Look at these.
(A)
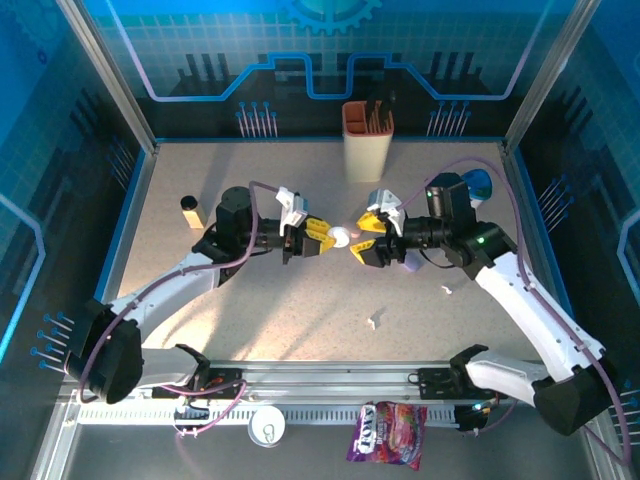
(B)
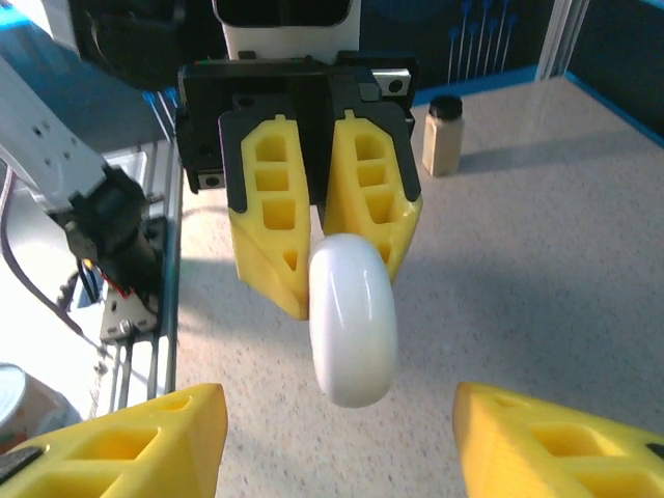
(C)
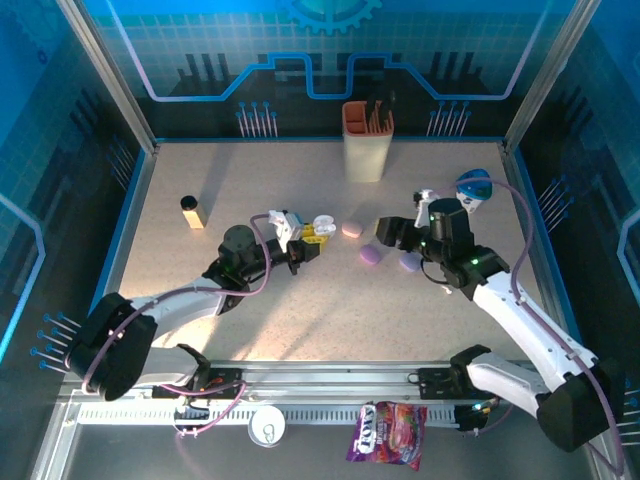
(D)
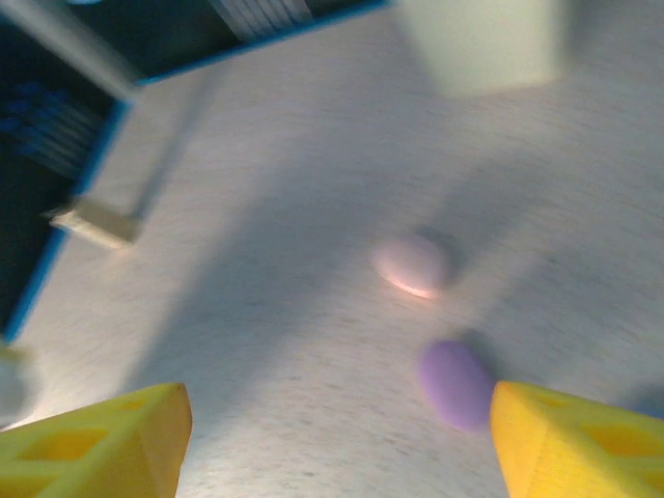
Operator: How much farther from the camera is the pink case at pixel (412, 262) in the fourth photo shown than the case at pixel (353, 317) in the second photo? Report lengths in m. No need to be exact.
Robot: 0.21
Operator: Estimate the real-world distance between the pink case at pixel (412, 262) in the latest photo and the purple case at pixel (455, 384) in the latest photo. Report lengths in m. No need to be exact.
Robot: 0.09
